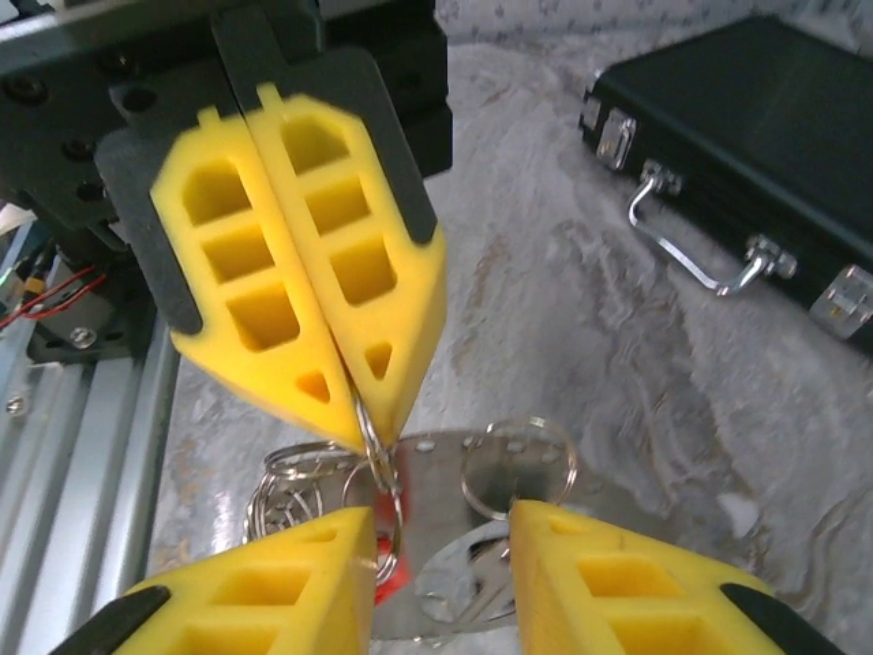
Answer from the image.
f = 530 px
Give the lateral move that would center the gripper on the black case at (744,122).

Something like 21.2 cm to the right.

Tell me whether the jaws would still fall short of the black case at (744,122) once pushed 20 cm along their axis. (yes/no)

yes

In its own camera frame, must the tool tip rise or drop to point straight at the black case at (744,122)?

Looks like up.

